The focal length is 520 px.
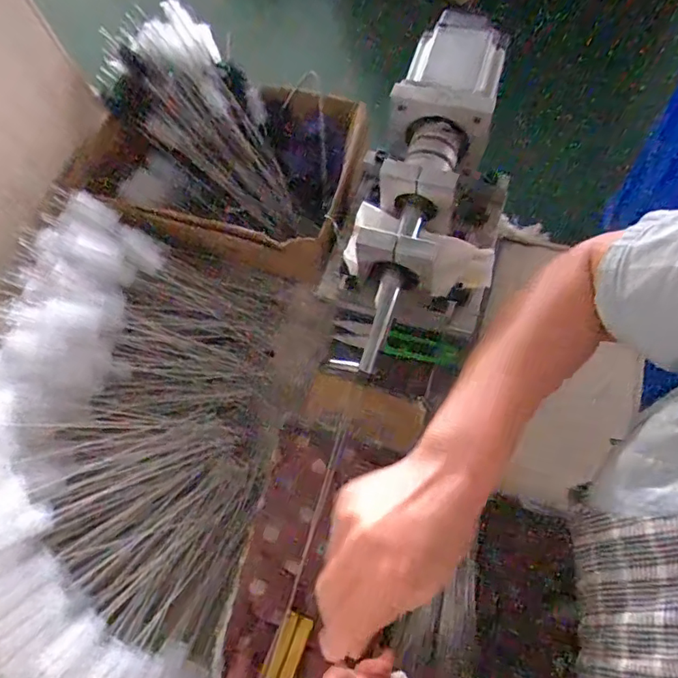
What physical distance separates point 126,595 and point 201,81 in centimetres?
49.0

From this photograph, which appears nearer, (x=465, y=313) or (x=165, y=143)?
(x=465, y=313)

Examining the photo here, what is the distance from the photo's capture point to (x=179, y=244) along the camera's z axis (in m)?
0.55

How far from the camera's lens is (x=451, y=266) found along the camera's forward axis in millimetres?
459

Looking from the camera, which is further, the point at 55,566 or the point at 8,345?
the point at 8,345

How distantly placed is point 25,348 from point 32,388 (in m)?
0.03

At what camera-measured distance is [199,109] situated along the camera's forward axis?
56.0 cm

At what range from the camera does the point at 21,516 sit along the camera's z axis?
13.86 inches

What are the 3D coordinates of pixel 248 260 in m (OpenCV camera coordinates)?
(-0.100, -0.087, 0.579)

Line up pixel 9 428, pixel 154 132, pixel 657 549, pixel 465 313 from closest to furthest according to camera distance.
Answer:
pixel 657 549, pixel 9 428, pixel 465 313, pixel 154 132

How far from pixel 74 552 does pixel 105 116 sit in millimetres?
440

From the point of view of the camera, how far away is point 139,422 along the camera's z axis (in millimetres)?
447

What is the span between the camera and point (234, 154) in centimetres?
56.8

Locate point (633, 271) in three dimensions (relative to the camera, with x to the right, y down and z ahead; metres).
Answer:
(0.183, -0.042, 0.315)

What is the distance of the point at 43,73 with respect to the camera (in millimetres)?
534

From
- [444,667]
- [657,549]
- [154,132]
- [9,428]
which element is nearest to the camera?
[657,549]

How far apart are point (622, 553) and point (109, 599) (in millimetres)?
346

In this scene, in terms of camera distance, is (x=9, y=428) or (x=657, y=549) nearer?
(x=657, y=549)

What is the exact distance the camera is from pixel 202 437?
1.539 ft

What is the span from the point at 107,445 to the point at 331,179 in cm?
34.5

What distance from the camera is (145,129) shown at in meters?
0.57

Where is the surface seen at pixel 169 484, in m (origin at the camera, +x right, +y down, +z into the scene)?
(-0.140, 0.120, 0.437)
